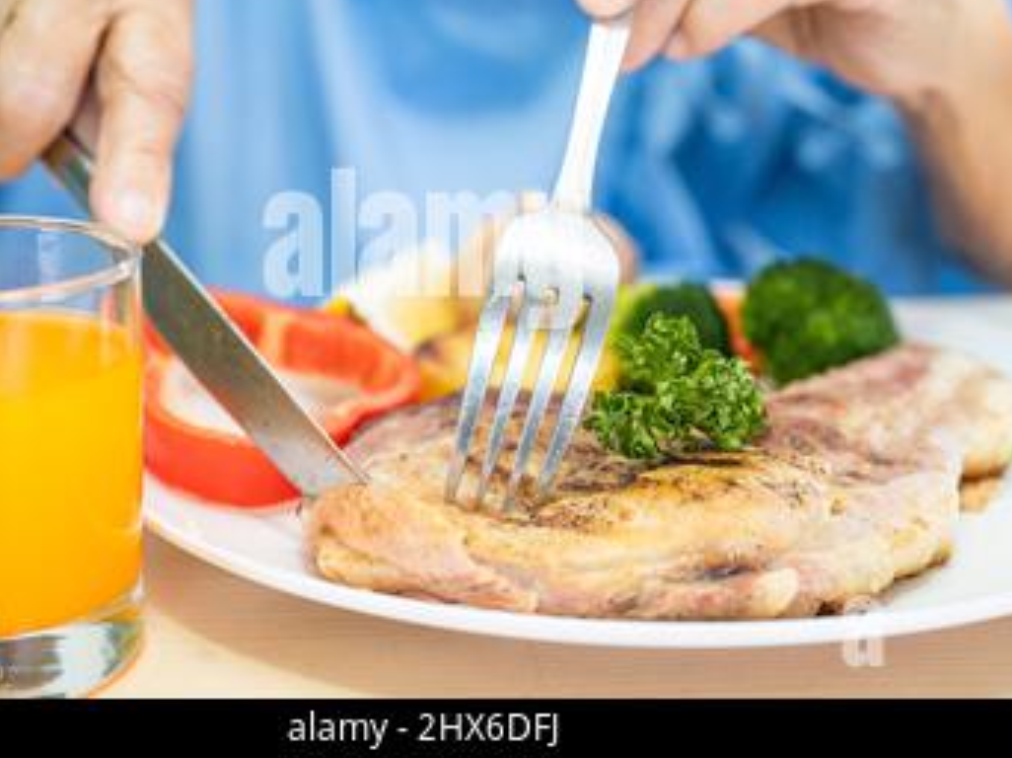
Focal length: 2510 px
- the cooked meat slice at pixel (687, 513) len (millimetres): 154
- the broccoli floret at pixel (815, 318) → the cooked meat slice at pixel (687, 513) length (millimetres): 180
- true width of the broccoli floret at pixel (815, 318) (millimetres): 44
